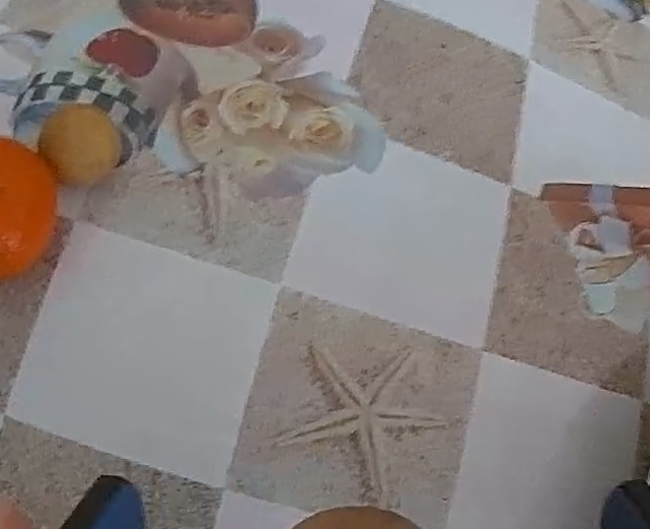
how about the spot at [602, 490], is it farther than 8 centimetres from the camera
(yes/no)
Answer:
Yes
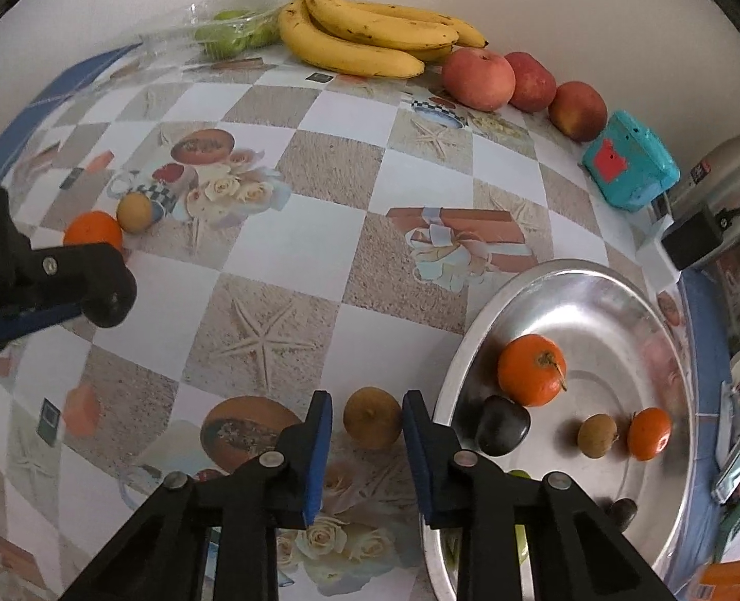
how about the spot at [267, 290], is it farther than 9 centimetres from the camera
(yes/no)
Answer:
Yes
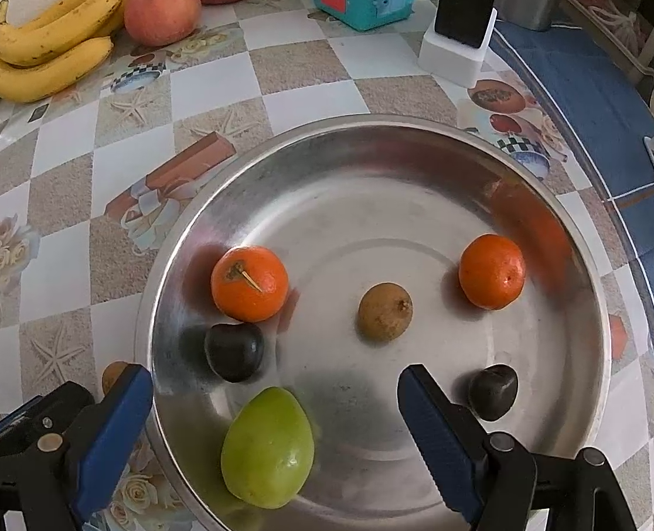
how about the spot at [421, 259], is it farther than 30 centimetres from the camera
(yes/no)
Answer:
No
